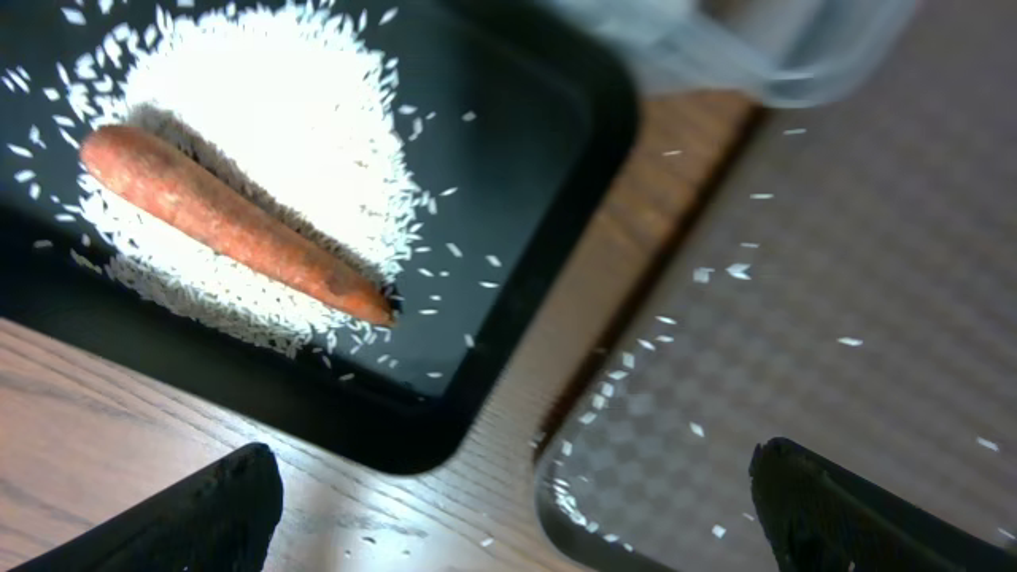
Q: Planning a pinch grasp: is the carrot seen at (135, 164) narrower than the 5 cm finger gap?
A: yes
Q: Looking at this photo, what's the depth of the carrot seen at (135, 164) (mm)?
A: 184 mm
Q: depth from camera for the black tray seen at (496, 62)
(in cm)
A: 21 cm
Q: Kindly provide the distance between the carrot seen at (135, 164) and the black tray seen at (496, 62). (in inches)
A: 6 in
